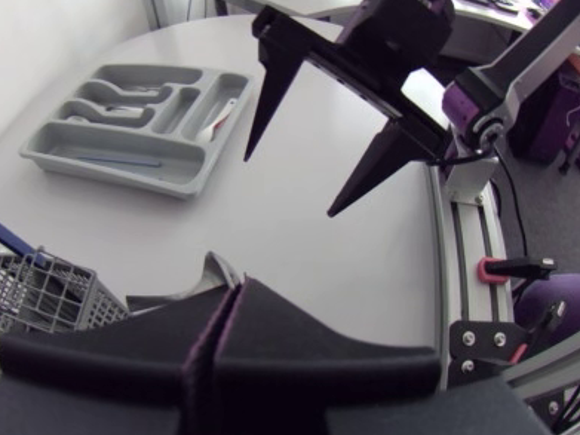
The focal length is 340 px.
| farther of the spot at pixel (94,239) and the spot at pixel (126,3) | The spot at pixel (126,3) |
| the spot at pixel (132,282)-the spot at pixel (411,113) closer to camera | The spot at pixel (411,113) |
| the spot at pixel (341,51) z distance from camera | 0.20 m |
| lens-to-spot at pixel (327,70) distance | 0.21 m |
| distance from camera to the spot at pixel (344,76) | 0.21 m |
| d(the spot at pixel (132,282), the spot at pixel (327,70)) | 0.32 m |
